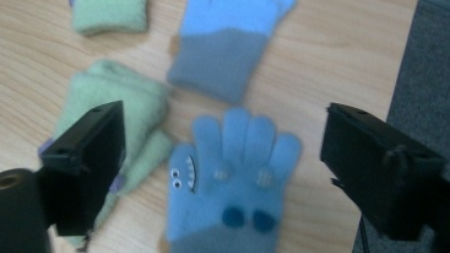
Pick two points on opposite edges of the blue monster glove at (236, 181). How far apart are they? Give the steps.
Actual size ≈ 7.6 cm
Edge pixels: (170, 179), (285, 183)
Size in the image = √((285 - 170)² + (183 - 179)²) = 115 px
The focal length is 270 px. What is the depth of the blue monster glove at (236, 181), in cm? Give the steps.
Depth = focal length · actual size / size in the image = 270 · 7.6 / 115 = 17.8 cm
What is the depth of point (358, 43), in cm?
21.5
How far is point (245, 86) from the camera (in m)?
0.206
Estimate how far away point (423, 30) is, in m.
0.875
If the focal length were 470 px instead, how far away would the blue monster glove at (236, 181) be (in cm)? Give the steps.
Depth = focal length · actual size / size in the image = 470 · 7.6 / 115 = 31.1 cm
